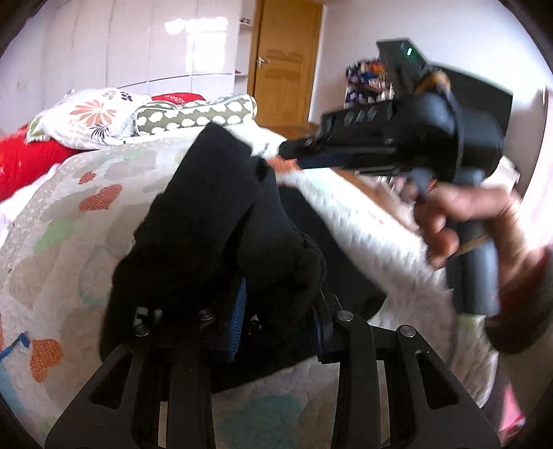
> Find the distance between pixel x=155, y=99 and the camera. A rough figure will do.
Estimated at 75 centimetres.
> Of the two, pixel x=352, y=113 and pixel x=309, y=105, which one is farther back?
Pixel x=309, y=105 is farther.
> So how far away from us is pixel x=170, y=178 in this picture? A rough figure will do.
Pixel x=170, y=178 sits about 34 centimetres away.
